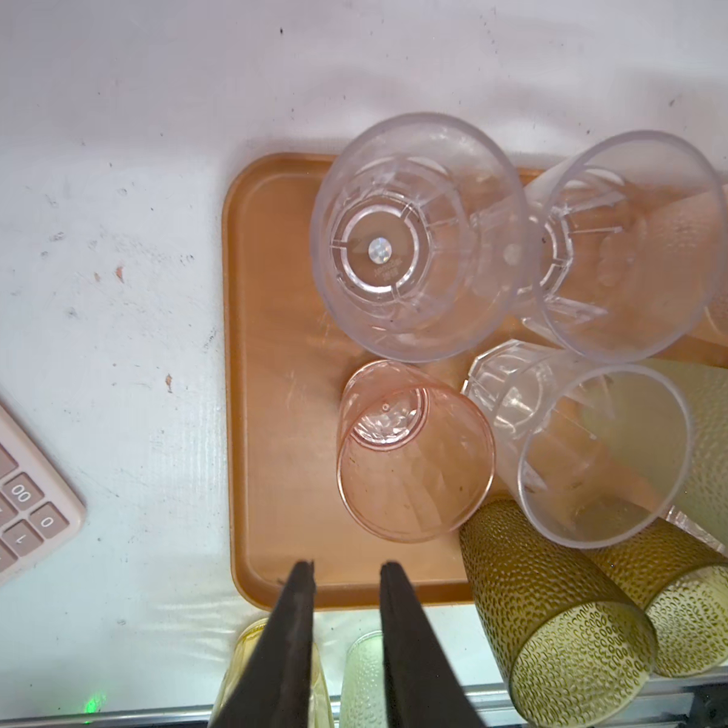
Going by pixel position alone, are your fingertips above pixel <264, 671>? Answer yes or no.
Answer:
yes
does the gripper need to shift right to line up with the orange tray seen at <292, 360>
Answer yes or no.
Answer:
no
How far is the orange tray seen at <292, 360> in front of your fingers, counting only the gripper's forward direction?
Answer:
159 mm
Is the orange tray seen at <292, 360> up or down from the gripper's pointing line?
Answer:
down
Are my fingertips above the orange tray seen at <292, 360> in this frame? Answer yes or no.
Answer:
no
